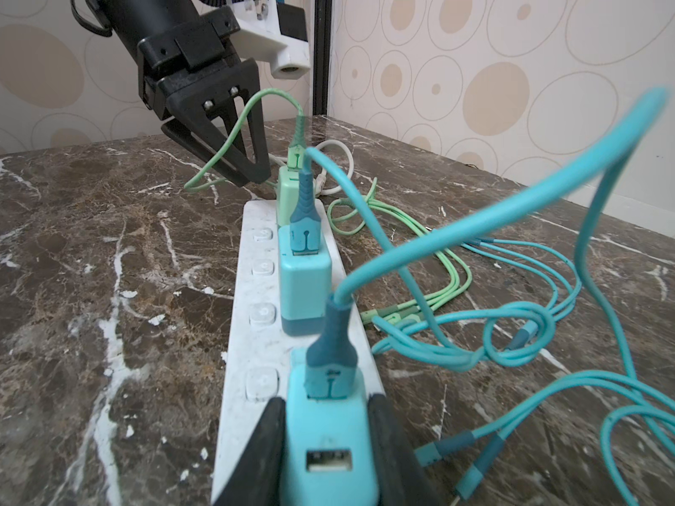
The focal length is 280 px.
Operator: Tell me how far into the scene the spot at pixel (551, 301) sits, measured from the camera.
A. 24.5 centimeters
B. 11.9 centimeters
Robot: A.
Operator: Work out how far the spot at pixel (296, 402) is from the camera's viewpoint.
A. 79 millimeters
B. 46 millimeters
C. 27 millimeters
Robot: A.
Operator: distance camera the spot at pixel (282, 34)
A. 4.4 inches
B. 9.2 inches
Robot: B.
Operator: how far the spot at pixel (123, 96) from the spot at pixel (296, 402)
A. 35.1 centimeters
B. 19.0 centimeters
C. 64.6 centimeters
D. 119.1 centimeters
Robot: C.
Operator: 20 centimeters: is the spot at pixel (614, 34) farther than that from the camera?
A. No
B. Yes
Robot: B.
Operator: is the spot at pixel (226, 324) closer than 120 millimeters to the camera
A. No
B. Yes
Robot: A.
